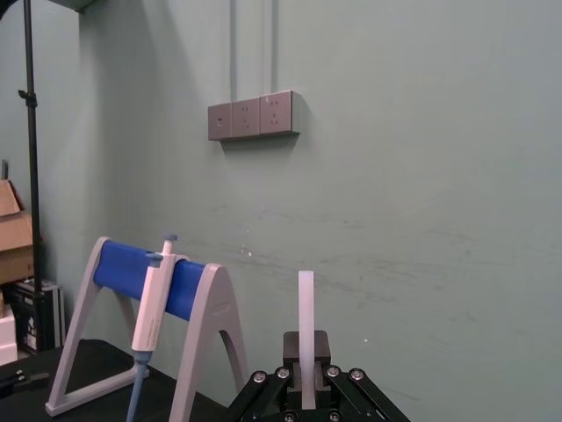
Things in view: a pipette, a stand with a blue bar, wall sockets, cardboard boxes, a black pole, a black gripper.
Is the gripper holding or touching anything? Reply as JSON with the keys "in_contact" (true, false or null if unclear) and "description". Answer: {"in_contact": null, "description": "A pale, upright strip is seen at the middle of the black gripper, but it isn't clear whether it is a held object or part of the gripper."}
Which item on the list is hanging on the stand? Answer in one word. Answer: Pipette
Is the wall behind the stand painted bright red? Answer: No, the wall is a pale grey-green.
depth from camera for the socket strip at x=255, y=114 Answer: Roughly 79 cm
